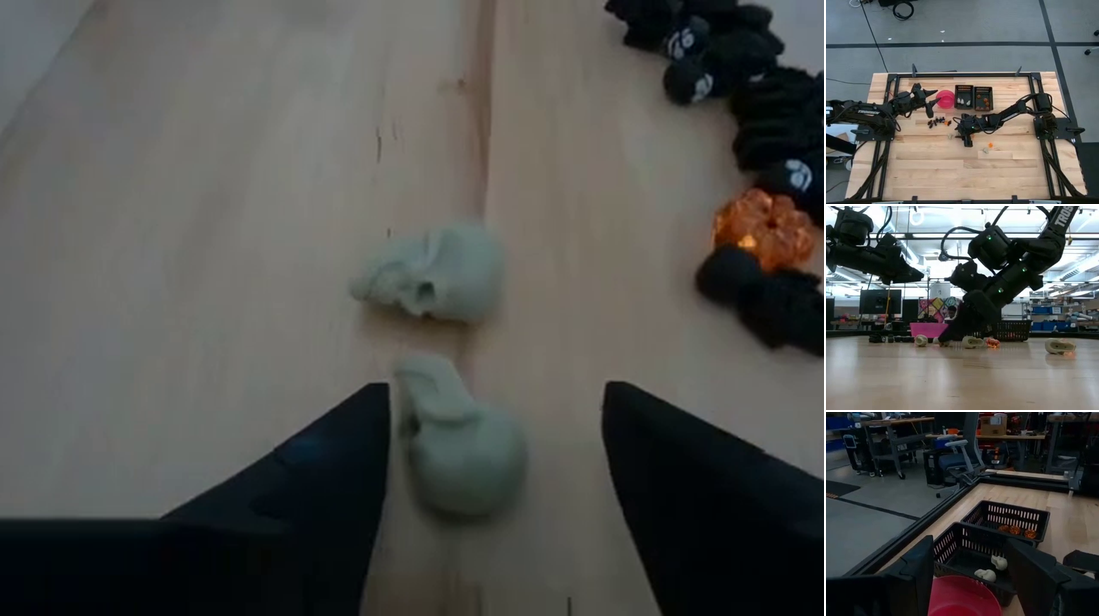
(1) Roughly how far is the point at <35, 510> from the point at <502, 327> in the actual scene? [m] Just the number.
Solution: 0.103
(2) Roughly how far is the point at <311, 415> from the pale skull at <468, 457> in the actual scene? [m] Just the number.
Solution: 0.038
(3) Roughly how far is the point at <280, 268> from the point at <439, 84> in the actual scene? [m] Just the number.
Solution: 0.081
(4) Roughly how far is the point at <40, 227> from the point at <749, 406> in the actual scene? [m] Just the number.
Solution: 0.178
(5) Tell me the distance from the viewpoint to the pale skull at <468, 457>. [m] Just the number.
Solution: 0.098
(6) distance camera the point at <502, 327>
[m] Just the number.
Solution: 0.130
